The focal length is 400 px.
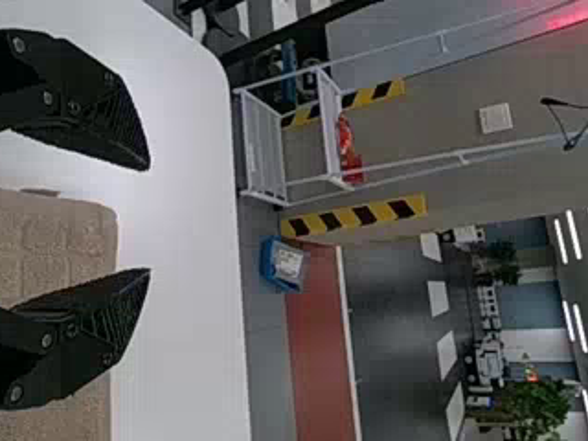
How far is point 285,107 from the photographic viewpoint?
238.3cm

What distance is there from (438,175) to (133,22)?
1690mm

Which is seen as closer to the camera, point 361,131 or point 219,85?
point 219,85

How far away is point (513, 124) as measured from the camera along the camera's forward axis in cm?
175.7

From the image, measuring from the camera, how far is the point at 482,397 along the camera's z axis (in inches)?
314.03

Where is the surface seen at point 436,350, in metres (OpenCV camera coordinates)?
(2.098, 1.912, 5.885)

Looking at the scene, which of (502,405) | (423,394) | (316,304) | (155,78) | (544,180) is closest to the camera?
(155,78)

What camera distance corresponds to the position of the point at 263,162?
2.09m

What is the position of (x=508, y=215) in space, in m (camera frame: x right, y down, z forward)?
(1.192, -0.026, 2.223)

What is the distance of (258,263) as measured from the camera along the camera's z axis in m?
2.02

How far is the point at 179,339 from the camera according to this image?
1.224ft

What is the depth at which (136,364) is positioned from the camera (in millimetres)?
332

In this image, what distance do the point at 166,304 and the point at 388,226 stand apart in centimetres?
198.1

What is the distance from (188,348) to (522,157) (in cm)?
175.9

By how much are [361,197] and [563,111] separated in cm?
93.2

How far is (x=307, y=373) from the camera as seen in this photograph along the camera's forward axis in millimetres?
2332

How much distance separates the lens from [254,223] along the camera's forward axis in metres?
2.04

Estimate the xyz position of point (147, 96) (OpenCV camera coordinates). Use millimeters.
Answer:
(-144, -122, 388)

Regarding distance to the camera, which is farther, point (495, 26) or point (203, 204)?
point (495, 26)

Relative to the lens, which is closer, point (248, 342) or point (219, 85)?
point (219, 85)

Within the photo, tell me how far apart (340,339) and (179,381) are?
8.651 ft

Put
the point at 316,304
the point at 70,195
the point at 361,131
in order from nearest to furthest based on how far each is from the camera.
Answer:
1. the point at 70,195
2. the point at 361,131
3. the point at 316,304

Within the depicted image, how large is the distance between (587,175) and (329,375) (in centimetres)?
182.3
